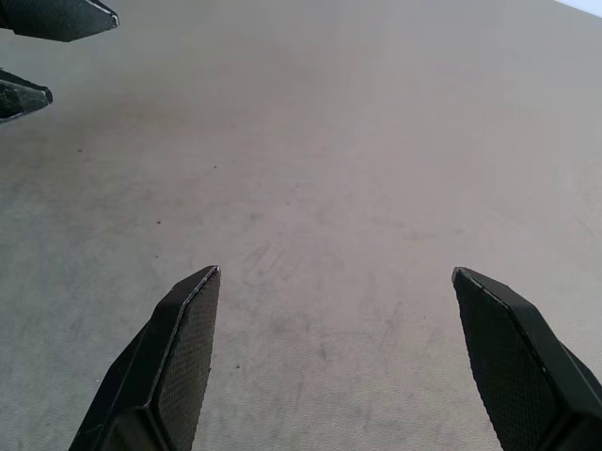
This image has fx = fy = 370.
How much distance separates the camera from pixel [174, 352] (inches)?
2.8in from the camera.
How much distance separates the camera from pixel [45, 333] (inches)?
6.5in from the camera.
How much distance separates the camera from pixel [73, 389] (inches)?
6.0in from the camera.
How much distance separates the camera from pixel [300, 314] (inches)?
7.1in from the camera.
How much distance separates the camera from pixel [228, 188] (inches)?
9.3in from the camera.
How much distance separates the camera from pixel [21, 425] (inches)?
5.7in from the camera.
